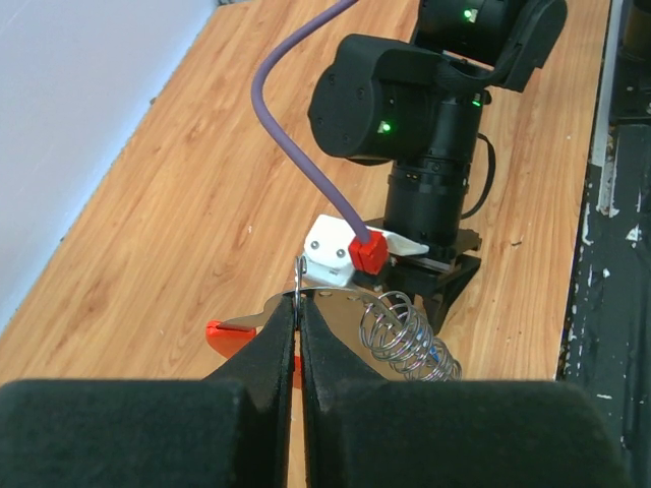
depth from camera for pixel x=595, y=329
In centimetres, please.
Around 36.3 cm.
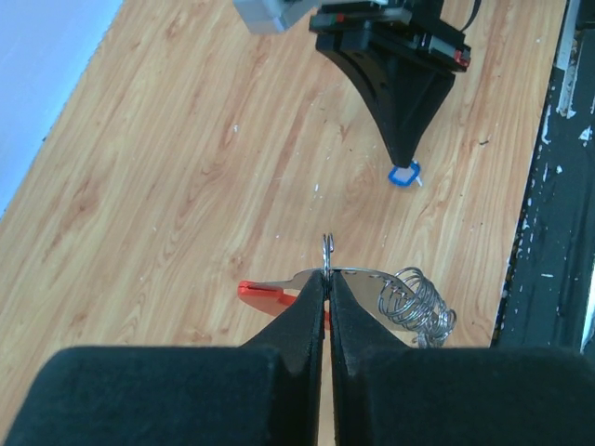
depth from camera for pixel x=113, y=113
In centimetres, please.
Around 63.8 cm.
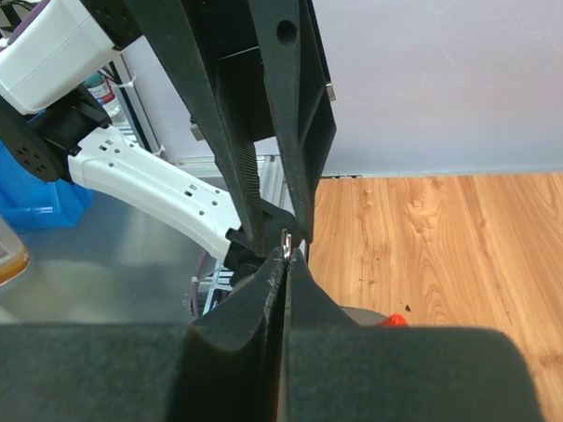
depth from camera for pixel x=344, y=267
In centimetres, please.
Around 55.8 cm.
